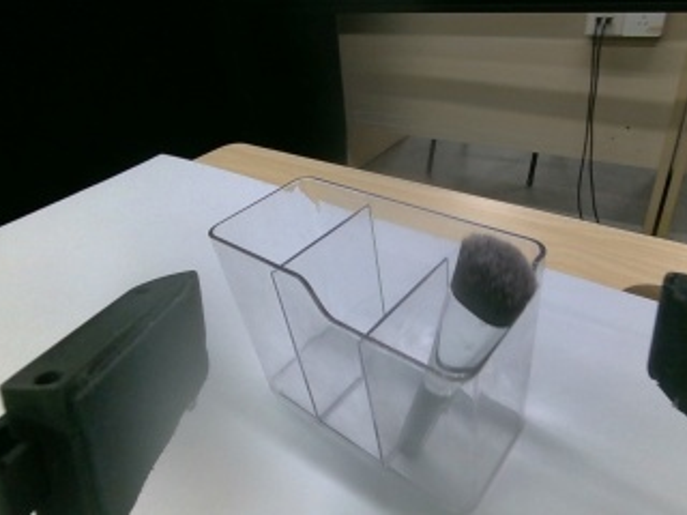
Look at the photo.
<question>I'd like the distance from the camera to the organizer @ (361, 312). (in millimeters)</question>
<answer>Close to 237 millimeters.</answer>
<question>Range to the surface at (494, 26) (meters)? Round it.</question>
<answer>1.25 meters, roughly.</answer>
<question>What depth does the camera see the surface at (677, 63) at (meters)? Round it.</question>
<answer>Depth: 1.04 meters.</answer>
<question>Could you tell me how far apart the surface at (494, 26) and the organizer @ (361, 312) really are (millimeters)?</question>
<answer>roughly 1275 millimeters</answer>
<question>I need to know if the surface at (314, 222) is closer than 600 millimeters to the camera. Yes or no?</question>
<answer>Yes</answer>
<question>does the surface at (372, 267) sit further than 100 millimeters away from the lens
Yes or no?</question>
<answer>Yes</answer>
